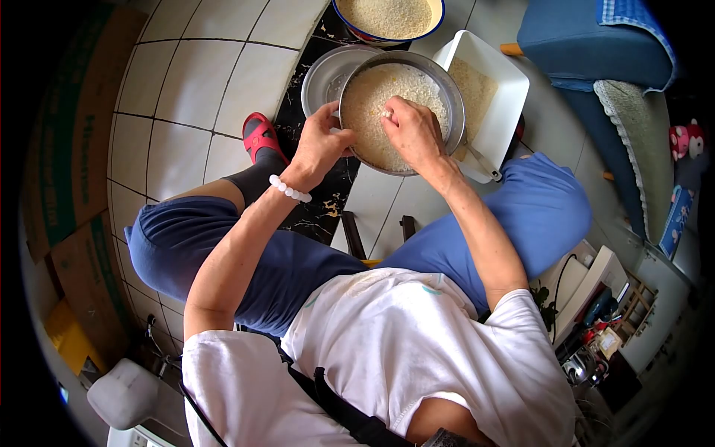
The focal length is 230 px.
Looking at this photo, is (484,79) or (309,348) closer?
(309,348)

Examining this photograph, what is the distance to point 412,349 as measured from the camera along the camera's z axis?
0.776 ft

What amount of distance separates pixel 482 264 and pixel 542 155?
30.1 cm

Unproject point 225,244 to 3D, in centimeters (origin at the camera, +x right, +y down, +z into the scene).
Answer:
(-16.4, 2.3, 22.4)

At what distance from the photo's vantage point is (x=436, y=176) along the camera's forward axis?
0.278m

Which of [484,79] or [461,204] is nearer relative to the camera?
[461,204]

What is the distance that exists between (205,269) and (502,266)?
14.98 inches

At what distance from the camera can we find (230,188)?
1.167 ft

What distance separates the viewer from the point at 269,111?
0.546 m

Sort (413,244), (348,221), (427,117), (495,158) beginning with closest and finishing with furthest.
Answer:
(427,117) → (413,244) → (495,158) → (348,221)

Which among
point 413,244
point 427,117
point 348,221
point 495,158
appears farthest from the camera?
point 348,221

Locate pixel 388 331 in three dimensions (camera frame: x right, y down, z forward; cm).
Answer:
(2.4, 13.2, 26.1)

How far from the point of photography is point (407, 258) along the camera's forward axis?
421 millimetres

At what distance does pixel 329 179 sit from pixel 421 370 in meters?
0.534

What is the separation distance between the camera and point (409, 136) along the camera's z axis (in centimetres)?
27.0

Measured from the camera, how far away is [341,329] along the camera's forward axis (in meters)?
0.275

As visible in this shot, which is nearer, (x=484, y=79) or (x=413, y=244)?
(x=413, y=244)

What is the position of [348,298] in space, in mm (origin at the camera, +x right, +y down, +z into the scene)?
(-29, 106, 314)

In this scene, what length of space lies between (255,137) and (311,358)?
20.25 inches

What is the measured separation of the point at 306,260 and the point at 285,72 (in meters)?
0.526

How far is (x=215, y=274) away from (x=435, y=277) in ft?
1.032

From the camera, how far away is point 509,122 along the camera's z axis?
44.3 centimetres

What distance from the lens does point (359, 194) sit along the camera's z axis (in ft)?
2.141
